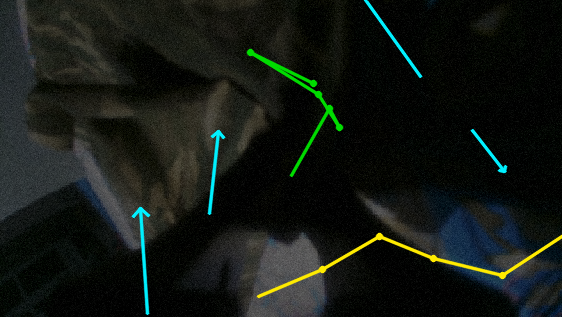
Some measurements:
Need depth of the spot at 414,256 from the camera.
5.2 cm.

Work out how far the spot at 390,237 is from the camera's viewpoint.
5.8 cm.

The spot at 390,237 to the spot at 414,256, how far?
0.7 cm.

